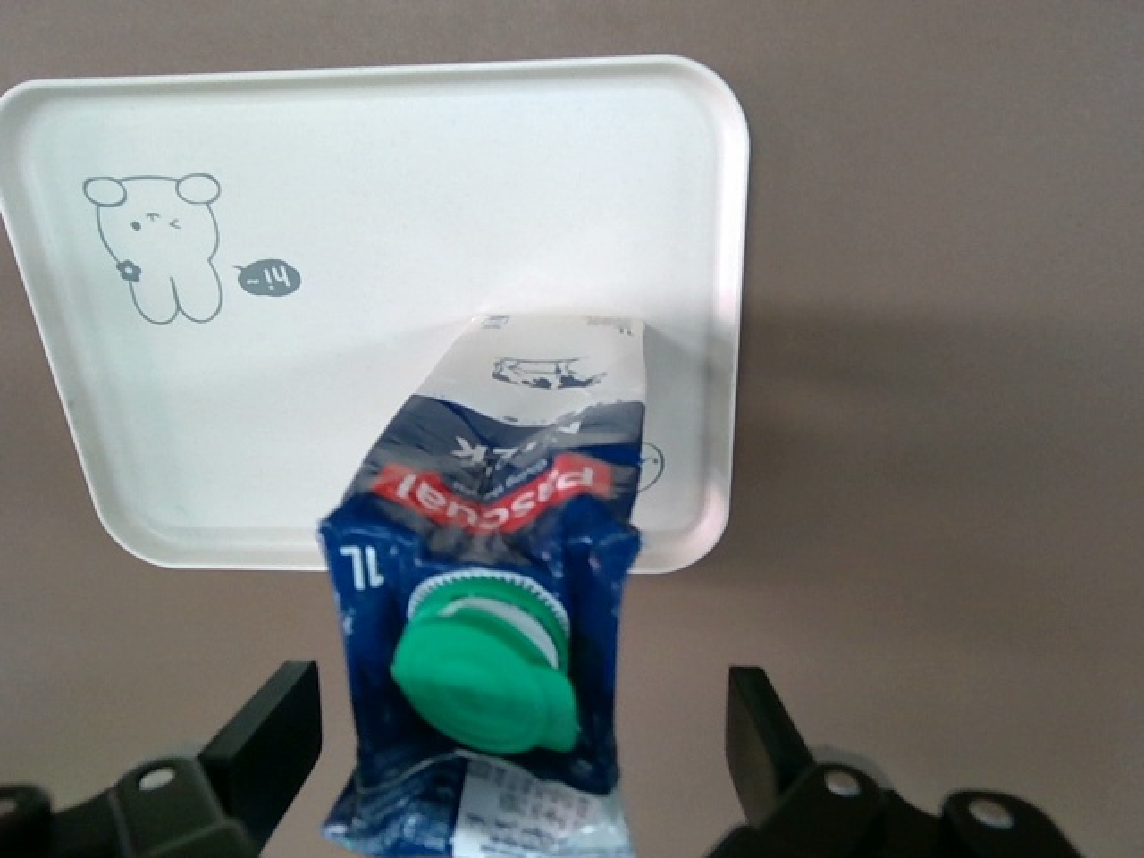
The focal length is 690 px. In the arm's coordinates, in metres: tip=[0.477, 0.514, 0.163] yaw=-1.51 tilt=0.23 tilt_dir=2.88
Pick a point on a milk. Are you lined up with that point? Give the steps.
Milk: at (492, 608)
Spot straight below the gripper: (530, 683)
Error right in the image ≈ -0.002 m
Error up in the image ≈ 0.040 m
Image right, in the arm's axes = (cos(yaw), sin(yaw)) = (cos(-1.51), sin(-1.51)) = (0.061, -0.998)
Image up, in the arm's axes = (-sin(yaw), cos(yaw)) = (0.998, 0.061)
Move = error right × image right + error up × image up = -0.002 × (0.061, -0.998) + 0.040 × (0.998, 0.061) = (0.040, 0.004) m
Target = tip + move = (0.477, 0.514) + (0.040, 0.004) = (0.517, 0.518) m
Length of the move = √(0.040² + 0.004²) = 0.040 m
Lined up (within 0.02 m)? 0.040 ≥ 0.02, so no
